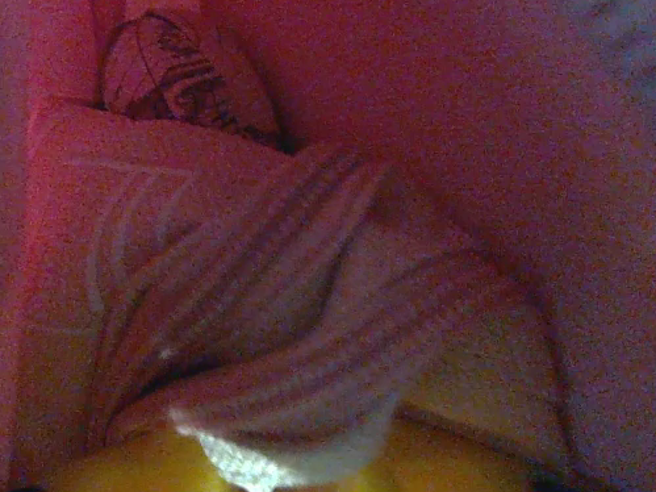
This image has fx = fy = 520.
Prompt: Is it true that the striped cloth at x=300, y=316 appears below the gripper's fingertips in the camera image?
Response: nope

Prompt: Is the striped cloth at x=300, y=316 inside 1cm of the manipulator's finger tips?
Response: nope

